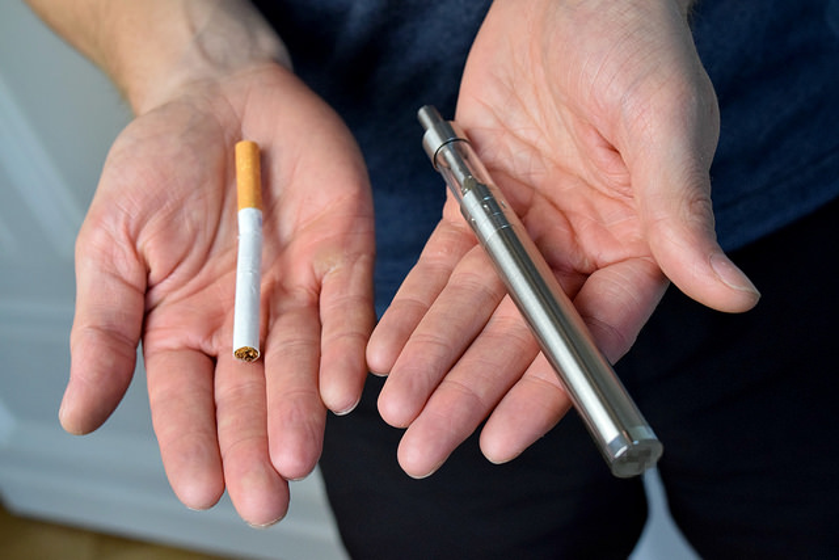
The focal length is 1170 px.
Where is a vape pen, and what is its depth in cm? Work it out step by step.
Location: (542, 303)
Edge pixels: (424, 106), (644, 468)
Size in the image = √((644 - 424)² + (468 - 106)²) = 424 px
Physical size ≈ 14.5 cm
Depth = focal length × physical size / size in the image = 1170 × 14.5 / 424 = 40.0 cm
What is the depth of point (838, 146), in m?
0.49
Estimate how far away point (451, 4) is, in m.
0.52
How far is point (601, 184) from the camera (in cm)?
44.9
